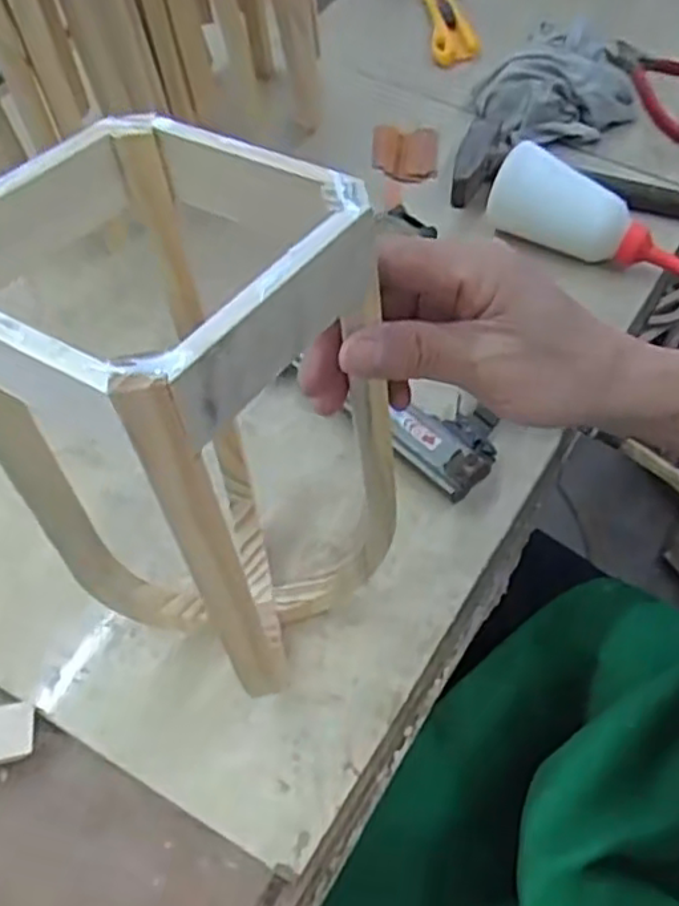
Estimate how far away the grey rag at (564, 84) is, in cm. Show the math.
Edge pixels: (471, 94), (634, 94)
Physical size ≈ 14.2 cm
Apparent size = 634 − 471 = 163 px
Focal length ≈ 780 px
Distance = focal length × physical size ÷ apparent size = 780 × 14.2 ÷ 163 = 68.0 cm
